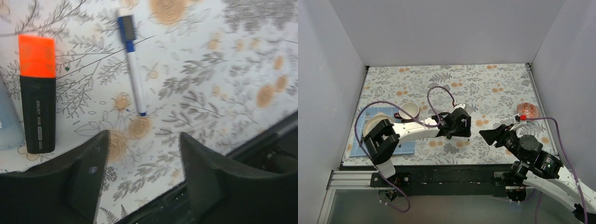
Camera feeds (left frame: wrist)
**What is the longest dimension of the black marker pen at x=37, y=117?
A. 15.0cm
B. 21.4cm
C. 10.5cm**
C

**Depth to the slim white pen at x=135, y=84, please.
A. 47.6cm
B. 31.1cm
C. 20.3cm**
C

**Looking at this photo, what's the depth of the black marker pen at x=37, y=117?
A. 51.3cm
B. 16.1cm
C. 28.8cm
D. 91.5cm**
B

